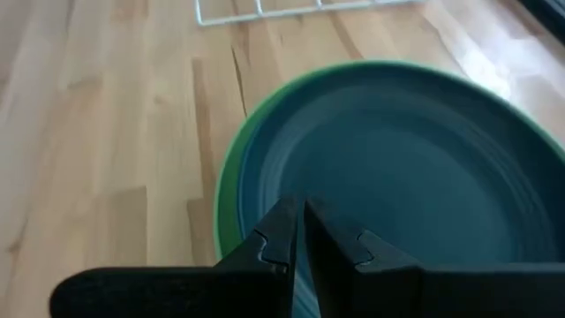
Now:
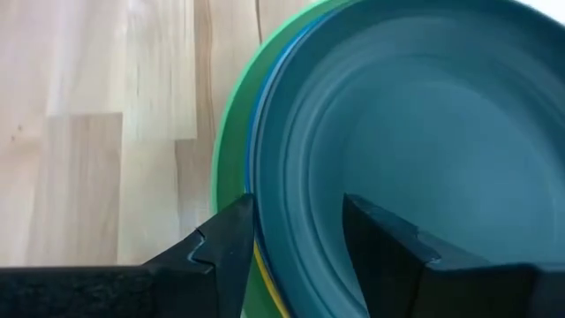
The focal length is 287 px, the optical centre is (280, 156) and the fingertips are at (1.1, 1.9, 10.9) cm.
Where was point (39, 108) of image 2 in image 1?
[87, 190]
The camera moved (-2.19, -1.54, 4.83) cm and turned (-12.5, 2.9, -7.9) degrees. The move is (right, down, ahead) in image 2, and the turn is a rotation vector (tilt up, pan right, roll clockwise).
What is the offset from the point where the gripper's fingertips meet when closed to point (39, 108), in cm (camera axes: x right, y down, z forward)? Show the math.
In image 1: (87, 190)
Lens distortion: small
Without the rotation = (87, 190) rotated by (12.5, -2.9, 7.9) degrees = (65, 98)
Parallax in x = 65 - 39 = 26 px
Pixels from centre = 65 - 280 = -215 px
Depth = (focal length · move right - pixels from centre · move ahead) / parallax = (287 · (-2.19) - (-215) · 4.83) / 26 = (-628.53 - (-1038.45)) / 26 = 409.92 / 26 = 15.8 cm
Right of the camera ≈ -13.5 cm
Down from the camera ≈ -2.7 cm
Offset = (right, down, depth) - fingertips = (-13.5, -2.7, 15.8) - (1.1, 1.9, 10.9) = (-14.6, -4.6, 4.9) cm
Between the fingers? no
